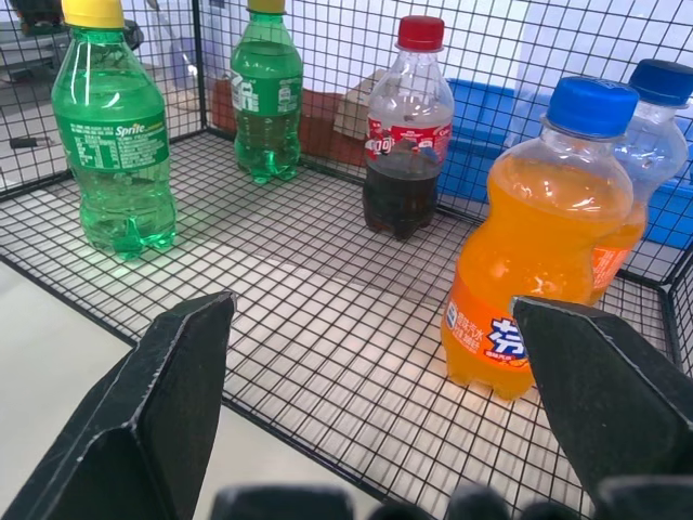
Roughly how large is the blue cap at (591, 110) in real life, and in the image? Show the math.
Physical size ≈ 2.2 cm
Opposite edges: (586, 134), (598, 80)
Apparent size = √((598 − 586)² + (134 − 80)²) = 55 px
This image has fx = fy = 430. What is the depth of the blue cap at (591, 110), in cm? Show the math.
Distance = focal length × physical size / apparent size = 430 × 2.2 / 55 = 17.2 cm
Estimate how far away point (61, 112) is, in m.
0.256
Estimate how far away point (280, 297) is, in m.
0.298
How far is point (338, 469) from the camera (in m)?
0.202
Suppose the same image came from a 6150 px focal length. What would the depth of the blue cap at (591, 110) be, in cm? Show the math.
Distance = focal length × physical size / apparent size = 6150 × 2.2 / 55 = 246.0 cm
